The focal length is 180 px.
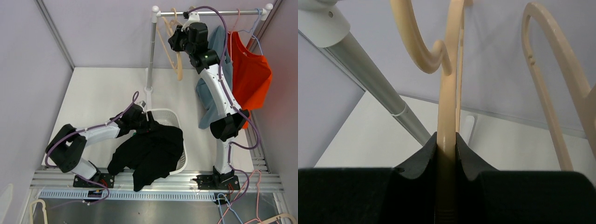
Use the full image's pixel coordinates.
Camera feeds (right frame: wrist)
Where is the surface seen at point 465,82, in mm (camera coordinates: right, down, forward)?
(44, -87, 513)

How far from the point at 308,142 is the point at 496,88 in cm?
70.5

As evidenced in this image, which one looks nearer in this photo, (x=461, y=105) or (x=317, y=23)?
(x=317, y=23)

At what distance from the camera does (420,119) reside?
669 mm

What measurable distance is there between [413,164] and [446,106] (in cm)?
5.3

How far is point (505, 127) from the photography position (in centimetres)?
56.4

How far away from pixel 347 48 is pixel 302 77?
655 mm

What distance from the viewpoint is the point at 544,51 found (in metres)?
0.33

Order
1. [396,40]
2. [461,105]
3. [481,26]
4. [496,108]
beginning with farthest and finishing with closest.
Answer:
[461,105] > [496,108] > [396,40] > [481,26]

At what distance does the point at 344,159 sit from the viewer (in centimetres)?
66.8

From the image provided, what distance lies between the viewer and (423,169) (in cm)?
7.6

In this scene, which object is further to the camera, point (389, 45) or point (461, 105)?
point (461, 105)

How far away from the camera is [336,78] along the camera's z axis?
28.28 inches

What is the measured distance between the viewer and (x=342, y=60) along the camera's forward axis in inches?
5.10

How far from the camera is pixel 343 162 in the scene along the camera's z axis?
2.174 ft

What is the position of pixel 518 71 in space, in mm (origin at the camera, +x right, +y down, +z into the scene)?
(153, -92, 398)

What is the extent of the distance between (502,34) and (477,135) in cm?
32.3
